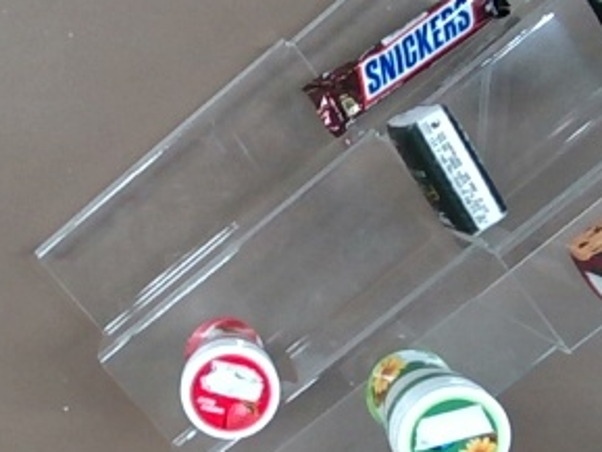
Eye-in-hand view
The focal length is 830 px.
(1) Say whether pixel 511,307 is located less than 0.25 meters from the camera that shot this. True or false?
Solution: False
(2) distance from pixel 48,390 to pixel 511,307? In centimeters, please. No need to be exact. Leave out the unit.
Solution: 33
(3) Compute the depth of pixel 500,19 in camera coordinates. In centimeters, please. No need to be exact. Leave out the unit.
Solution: 55
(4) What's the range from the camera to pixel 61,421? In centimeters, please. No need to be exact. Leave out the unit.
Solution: 59
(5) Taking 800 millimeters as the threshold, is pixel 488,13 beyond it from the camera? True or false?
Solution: False
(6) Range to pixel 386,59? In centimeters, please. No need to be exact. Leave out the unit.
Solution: 50
